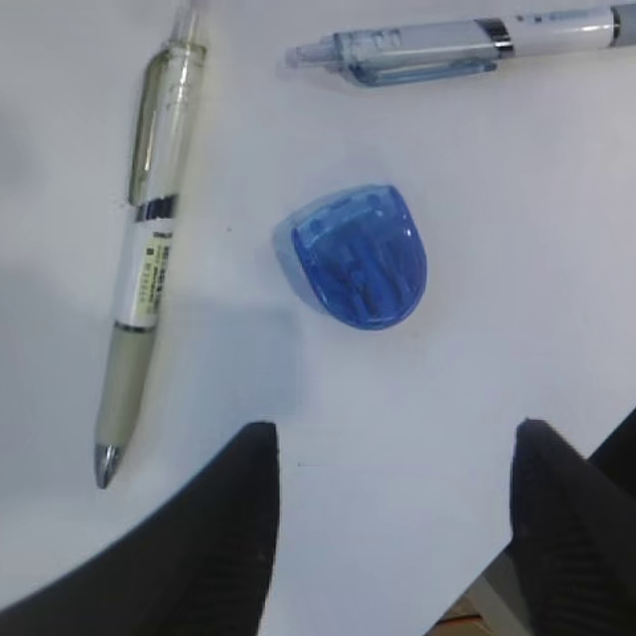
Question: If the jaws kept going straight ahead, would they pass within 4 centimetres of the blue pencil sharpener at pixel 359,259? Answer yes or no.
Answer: yes

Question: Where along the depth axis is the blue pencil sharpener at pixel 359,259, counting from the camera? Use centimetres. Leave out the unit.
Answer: 19.4

